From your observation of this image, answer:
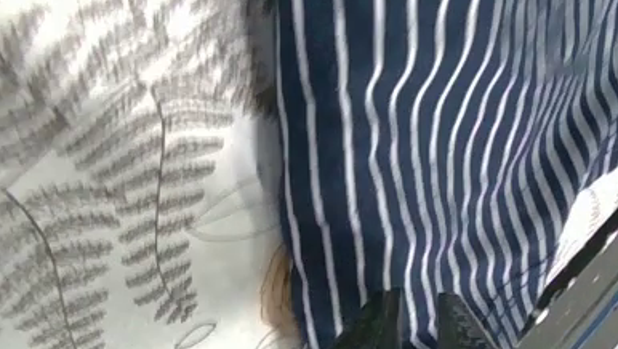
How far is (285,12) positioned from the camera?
0.388 ft

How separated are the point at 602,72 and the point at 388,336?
0.121m

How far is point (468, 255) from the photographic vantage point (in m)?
0.189

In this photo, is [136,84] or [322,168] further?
[322,168]

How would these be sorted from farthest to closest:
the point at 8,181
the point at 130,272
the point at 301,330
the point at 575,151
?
the point at 575,151
the point at 301,330
the point at 130,272
the point at 8,181

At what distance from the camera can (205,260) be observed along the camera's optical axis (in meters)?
0.140

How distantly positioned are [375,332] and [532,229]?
110mm

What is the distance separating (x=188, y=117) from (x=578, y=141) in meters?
0.131

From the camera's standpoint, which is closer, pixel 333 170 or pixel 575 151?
pixel 333 170

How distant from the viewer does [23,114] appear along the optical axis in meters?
0.104

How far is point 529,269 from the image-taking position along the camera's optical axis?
0.216 metres

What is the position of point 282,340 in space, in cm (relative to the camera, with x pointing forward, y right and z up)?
(16.8, -0.6, -4.0)

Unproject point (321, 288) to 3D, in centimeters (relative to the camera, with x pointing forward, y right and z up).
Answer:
(15.5, 0.3, -2.6)

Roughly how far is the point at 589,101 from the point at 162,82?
13.5cm

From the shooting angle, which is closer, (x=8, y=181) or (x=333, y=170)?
(x=8, y=181)

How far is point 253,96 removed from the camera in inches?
5.05

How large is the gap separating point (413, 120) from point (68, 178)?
6.8 centimetres

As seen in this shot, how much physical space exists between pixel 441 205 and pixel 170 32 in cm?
8.3

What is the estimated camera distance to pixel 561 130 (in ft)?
0.633

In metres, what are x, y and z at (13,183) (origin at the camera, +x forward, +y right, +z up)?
(0.108, -0.042, -0.002)

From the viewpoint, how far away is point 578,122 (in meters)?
0.198

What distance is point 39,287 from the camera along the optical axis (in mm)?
119

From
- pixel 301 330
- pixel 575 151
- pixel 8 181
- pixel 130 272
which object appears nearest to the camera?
pixel 8 181
